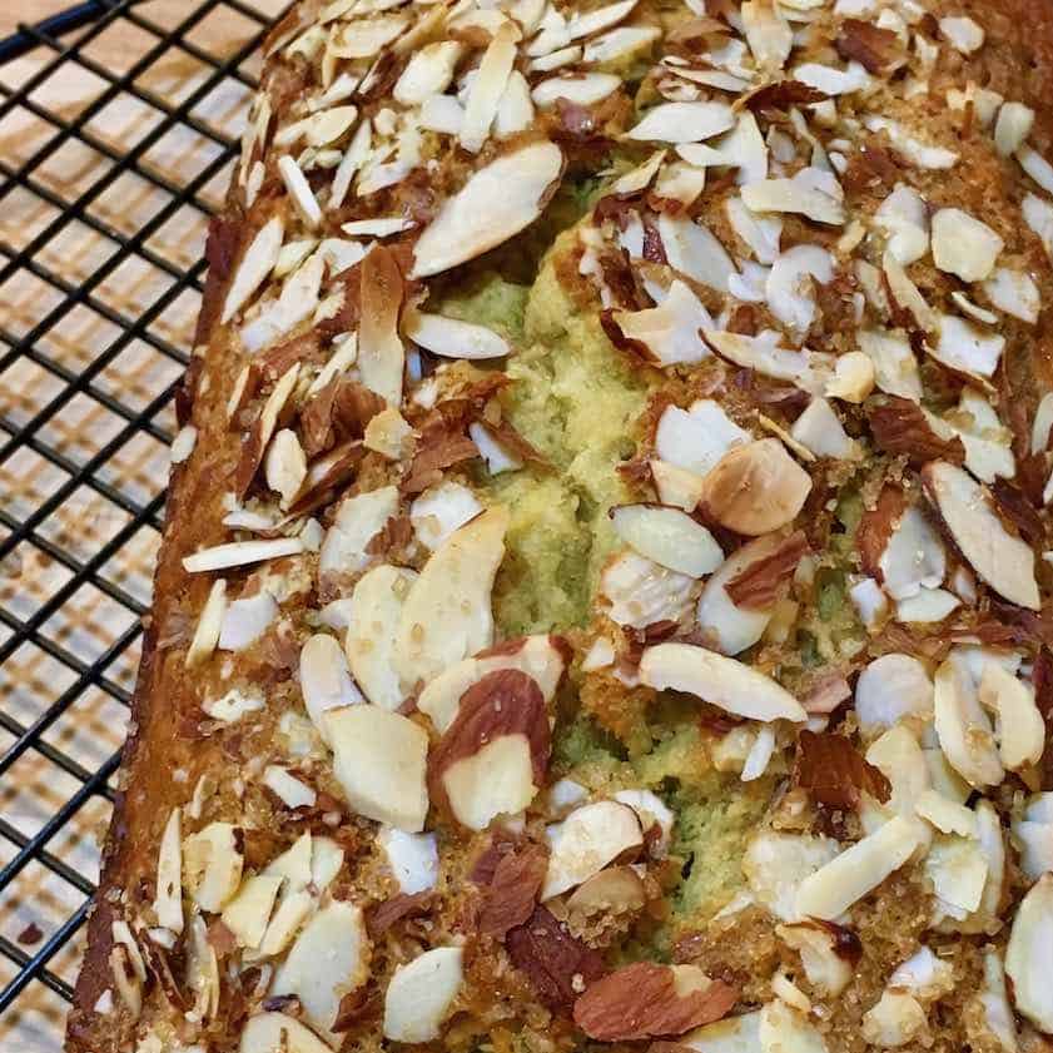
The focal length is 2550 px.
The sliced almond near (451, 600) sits 25.3 cm from the camera.
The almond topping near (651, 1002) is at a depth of 24.3 cm.
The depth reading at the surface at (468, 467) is 26.3 cm.
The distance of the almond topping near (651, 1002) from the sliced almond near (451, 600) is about 4.5 cm.
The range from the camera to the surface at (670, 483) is 25.5 cm.
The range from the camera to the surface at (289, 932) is 24.8 cm.
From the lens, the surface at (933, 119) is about 28.6 cm away.
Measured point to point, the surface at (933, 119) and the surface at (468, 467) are 6.9 cm apart.
